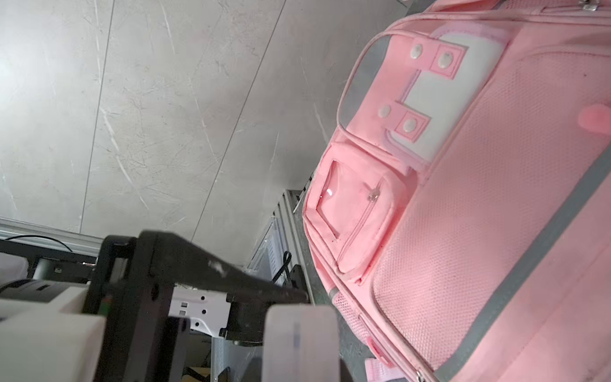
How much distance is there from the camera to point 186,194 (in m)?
0.72

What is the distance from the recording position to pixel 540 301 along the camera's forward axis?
0.578ft

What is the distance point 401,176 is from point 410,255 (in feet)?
0.25

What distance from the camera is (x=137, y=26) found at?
1.704ft

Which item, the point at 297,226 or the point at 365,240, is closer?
the point at 365,240

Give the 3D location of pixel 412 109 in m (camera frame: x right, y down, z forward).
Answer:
(0.102, -0.072, 0.294)

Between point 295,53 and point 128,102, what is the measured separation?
33.4cm

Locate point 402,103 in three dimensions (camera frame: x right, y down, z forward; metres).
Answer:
(0.095, -0.081, 0.305)

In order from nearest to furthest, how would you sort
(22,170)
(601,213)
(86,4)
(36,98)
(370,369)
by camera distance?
(601,213) → (370,369) → (86,4) → (36,98) → (22,170)

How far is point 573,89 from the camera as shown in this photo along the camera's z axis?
19.3 cm

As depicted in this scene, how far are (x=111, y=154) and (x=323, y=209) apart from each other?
50.0cm

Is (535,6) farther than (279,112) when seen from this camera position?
No

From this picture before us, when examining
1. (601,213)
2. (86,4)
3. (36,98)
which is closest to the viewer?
(601,213)

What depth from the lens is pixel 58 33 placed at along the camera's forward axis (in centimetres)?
50.0

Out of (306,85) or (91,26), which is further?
(306,85)

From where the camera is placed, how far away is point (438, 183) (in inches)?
9.83

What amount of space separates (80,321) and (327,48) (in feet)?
2.00

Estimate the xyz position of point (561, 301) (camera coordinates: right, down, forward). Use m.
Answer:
(0.140, 0.057, 0.168)

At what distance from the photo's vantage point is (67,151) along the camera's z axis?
611 millimetres

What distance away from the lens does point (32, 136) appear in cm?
58.1

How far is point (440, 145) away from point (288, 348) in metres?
0.24

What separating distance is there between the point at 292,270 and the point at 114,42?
50.3cm

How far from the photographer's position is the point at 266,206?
794 mm
